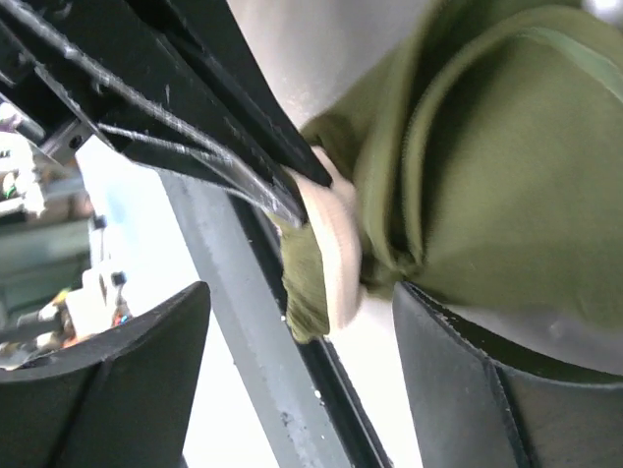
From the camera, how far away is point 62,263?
3797mm

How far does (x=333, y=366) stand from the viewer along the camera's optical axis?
24.3cm

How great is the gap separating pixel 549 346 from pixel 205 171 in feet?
0.440

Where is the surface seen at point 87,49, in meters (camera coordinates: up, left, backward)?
(0.043, 0.052, -0.089)

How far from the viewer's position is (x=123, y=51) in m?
0.094

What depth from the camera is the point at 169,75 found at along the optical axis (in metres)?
0.103

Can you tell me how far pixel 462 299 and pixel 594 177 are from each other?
53mm

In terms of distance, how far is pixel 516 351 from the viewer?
83 mm

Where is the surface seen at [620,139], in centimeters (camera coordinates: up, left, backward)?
(2.3, -7.4, -9.1)

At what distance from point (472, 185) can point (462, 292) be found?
3.6 cm

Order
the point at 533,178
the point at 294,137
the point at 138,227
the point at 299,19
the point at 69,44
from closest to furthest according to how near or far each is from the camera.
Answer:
the point at 69,44 → the point at 533,178 → the point at 294,137 → the point at 299,19 → the point at 138,227

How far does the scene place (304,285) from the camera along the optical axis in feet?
0.496

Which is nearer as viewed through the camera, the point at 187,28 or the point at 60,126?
the point at 187,28

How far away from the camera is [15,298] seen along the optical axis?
3.704m

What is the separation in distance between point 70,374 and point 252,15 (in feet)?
0.644

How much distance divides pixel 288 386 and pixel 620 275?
22.3cm

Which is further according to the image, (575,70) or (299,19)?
(299,19)

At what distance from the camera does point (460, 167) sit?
0.123 m

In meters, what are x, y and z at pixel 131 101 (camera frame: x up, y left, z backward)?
(0.045, 0.062, -0.131)

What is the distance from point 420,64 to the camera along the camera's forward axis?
114 millimetres

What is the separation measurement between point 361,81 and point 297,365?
182mm

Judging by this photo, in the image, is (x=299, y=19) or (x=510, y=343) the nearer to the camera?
(x=510, y=343)

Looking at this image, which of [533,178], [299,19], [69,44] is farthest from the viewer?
[299,19]
